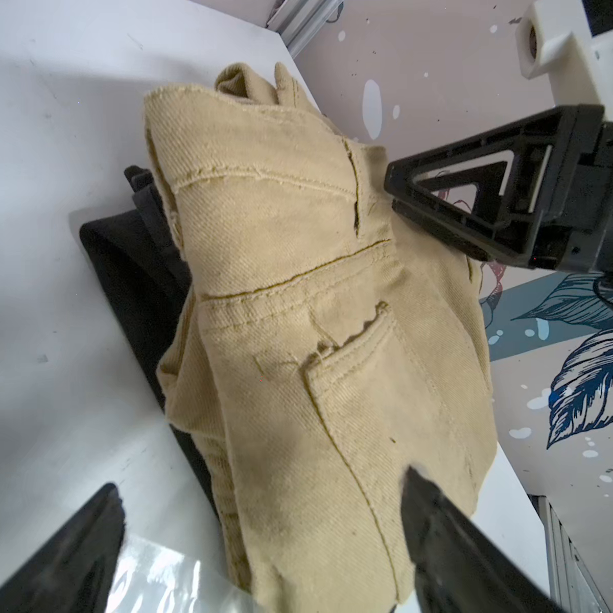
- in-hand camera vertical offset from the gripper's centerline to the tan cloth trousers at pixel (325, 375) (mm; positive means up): 7
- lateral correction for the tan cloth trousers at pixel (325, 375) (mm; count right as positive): 23
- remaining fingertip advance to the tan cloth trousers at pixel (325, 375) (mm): 39
